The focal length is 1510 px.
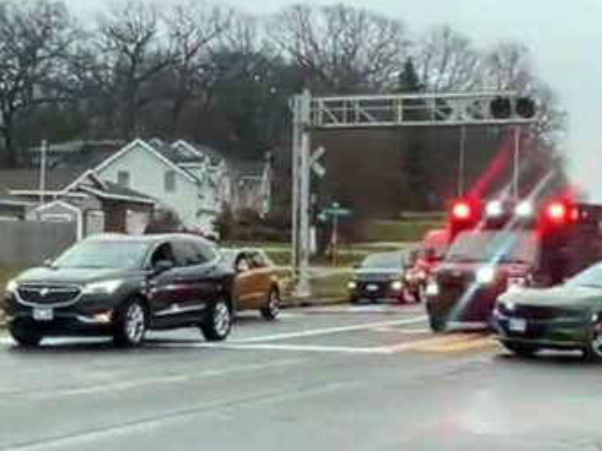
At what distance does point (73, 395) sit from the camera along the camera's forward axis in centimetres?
1450

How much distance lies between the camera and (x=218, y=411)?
13430 mm

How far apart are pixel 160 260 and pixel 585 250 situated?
1003 cm

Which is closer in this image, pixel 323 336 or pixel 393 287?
pixel 323 336

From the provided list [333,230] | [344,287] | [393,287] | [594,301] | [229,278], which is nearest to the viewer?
[594,301]

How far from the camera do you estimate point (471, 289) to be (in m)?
26.9

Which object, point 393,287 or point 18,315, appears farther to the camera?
point 393,287

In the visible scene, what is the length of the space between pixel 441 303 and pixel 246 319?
273 inches

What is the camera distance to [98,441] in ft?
36.8

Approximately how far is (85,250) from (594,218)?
457 inches

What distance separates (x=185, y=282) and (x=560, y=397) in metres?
9.12

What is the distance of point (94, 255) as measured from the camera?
894 inches

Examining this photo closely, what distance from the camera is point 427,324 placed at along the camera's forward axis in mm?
30222

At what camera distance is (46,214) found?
78.8 m

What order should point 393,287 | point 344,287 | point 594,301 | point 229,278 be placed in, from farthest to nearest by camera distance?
point 344,287 → point 393,287 → point 229,278 → point 594,301

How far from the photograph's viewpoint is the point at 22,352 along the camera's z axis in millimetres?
20259

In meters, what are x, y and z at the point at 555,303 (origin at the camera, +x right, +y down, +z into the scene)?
(3.44, 1.06, 20.42)

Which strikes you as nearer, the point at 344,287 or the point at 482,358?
the point at 482,358

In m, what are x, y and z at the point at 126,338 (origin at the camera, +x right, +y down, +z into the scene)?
(-2.51, 1.63, 21.61)

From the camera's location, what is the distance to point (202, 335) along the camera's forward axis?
2483 cm

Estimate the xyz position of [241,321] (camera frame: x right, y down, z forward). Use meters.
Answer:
(-1.26, 2.04, 32.05)

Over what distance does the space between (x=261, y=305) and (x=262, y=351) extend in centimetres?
1188

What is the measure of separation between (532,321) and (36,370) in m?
6.99
